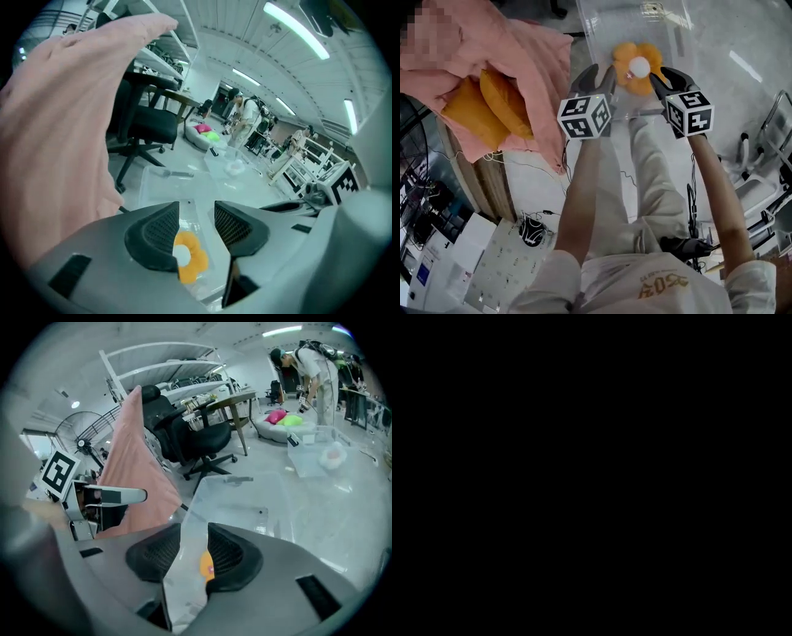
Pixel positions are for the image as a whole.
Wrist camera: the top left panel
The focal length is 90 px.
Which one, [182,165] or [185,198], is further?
[182,165]

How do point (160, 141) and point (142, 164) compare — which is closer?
point (160, 141)

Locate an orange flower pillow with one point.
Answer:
(193, 261)

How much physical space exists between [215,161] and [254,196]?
80.4cm

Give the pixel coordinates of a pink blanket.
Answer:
[61,123]

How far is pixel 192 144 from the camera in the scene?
1586 mm

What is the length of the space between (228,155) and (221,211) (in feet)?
4.668

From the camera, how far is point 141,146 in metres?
0.750

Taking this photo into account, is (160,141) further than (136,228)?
Yes

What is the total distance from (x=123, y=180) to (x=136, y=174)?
0.367ft

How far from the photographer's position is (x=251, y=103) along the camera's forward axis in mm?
1280

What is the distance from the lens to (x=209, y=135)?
62.56 inches

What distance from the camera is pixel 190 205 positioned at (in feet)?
2.234

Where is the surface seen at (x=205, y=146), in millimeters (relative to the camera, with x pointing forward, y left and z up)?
(1476, -134, 167)

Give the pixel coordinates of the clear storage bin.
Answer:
[160, 184]

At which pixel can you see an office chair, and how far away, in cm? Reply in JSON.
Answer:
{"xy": [144, 126], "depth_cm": 42.5}

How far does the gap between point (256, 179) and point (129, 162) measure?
1.986m

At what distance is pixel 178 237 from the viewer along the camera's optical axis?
42.3 centimetres

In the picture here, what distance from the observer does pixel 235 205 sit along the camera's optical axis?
3.24 inches

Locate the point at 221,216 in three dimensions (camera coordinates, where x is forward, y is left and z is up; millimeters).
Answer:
(87, -25, -63)

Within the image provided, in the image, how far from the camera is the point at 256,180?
1.586 m
